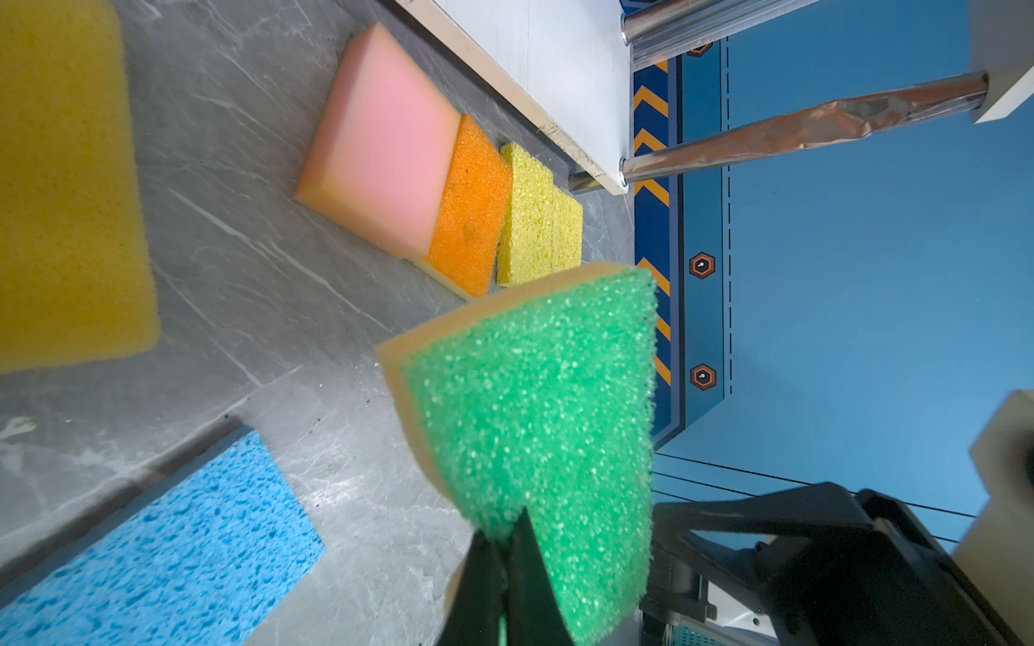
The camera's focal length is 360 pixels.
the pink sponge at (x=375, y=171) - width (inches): 3.0
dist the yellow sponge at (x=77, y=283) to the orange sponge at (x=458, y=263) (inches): 7.1
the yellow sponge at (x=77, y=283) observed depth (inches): 4.5
